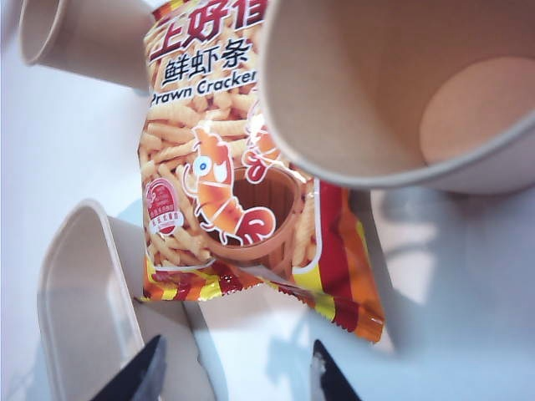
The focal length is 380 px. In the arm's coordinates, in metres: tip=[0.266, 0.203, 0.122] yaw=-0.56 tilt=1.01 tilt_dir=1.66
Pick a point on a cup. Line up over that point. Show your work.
Cup: at (387, 93)
Spot straight below the gripper: (378, 324)
Offset right in the picture: about 0.015 m
Offset up in the picture: about 0.085 m
Picture right, in the arm's axes = (cos(yaw), sin(yaw)) = (cos(-0.56), sin(-0.56)) = (0.847, -0.531)
Picture up, in the arm's axes = (-sin(yaw), cos(yaw)) = (0.531, 0.847)
Move = offset right * picture right + offset up * picture up = 0.015 * (0.847, -0.531) + 0.085 * (0.531, 0.847) = (0.058, 0.064) m
New position = tip + move = (0.266, 0.203) + (0.058, 0.064) = (0.324, 0.267) m
Distance to move = sqrt(0.058^2 + 0.064^2) = 0.086 m
Lined up before the move (within 0.02 m)? 0.086 >= 0.02, so no
